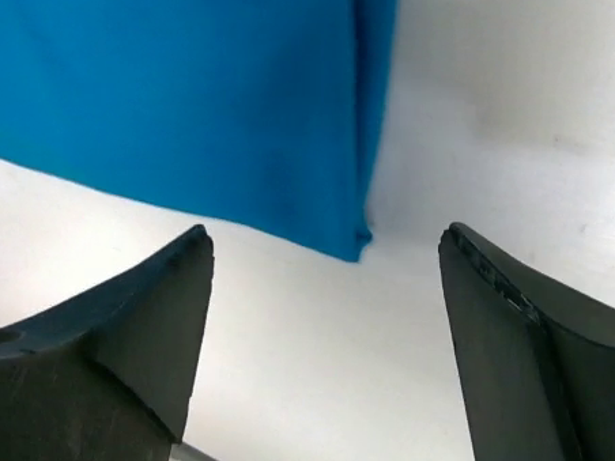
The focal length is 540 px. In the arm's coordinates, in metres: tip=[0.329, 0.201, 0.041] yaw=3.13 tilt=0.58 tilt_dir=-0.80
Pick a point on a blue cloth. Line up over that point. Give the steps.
Blue cloth: pixel (140, 11)
Going straight down, the gripper lands at: (384, 161)
Offset right in the image ≈ -0.085 m
Offset up in the image ≈ 0.050 m
Image right, in the arm's axes = (cos(yaw), sin(yaw)) = (cos(3.13), sin(3.13)) = (-1.000, 0.012)
Image up, in the arm's axes = (-sin(yaw), cos(yaw)) = (-0.012, -1.000)
Move = offset right × image right + offset up × image up = -0.085 × (-1.000, 0.012) + 0.050 × (-0.012, -1.000) = (0.084, -0.051) m
Target = tip + move = (0.329, 0.201) + (0.084, -0.051) = (0.413, 0.150) m
Length of the move = √(0.084² + (-0.051)²) = 0.098 m
Lined up to begin with (within 0.02 m)? 0.098 ≥ 0.02, so no
